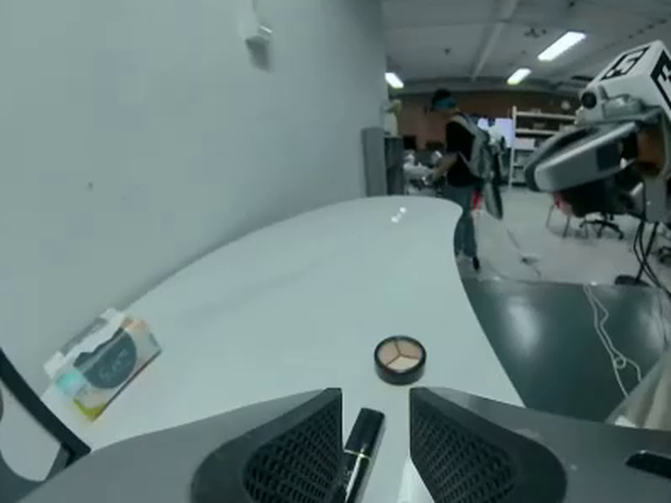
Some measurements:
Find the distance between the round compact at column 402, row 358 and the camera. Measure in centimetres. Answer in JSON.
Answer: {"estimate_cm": 22.6}
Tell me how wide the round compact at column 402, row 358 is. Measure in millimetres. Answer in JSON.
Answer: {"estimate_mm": 45}
